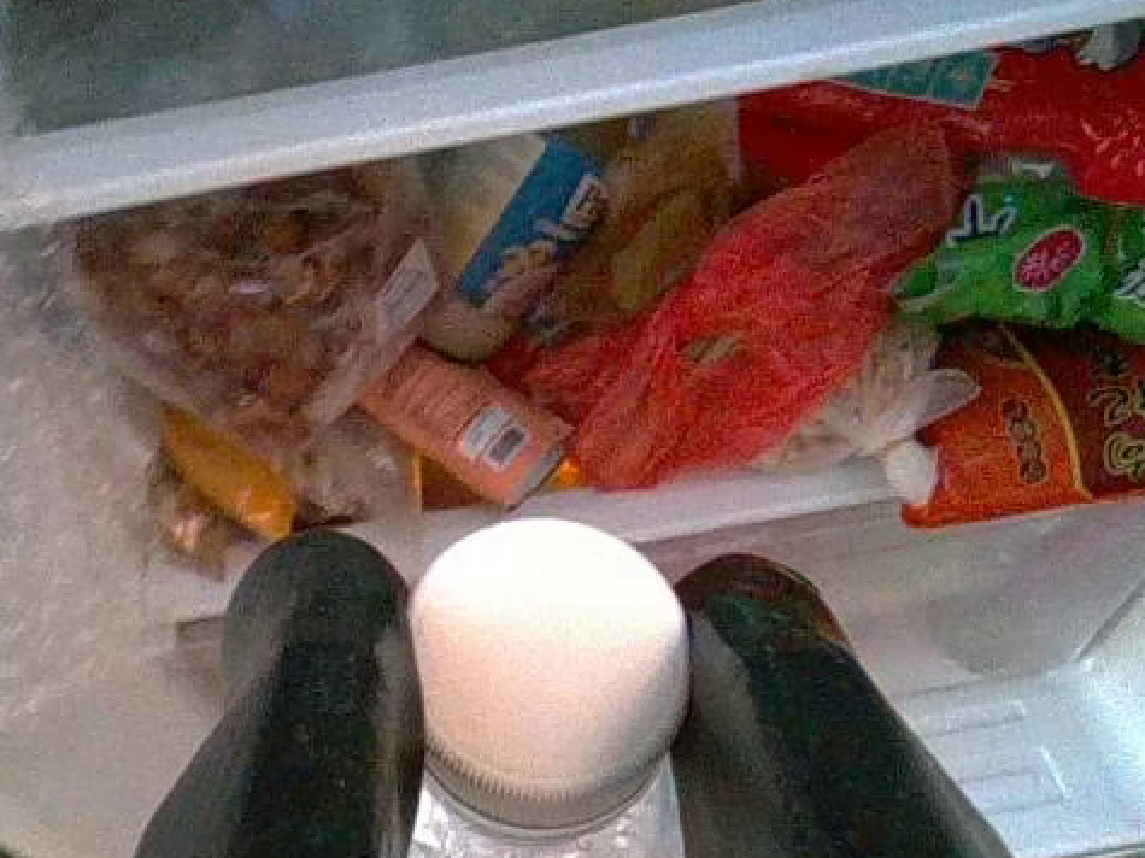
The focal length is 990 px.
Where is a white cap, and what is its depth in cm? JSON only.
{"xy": [550, 635], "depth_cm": 8.9}
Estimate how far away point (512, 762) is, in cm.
9.0
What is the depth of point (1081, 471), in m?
0.43
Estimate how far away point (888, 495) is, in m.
0.46
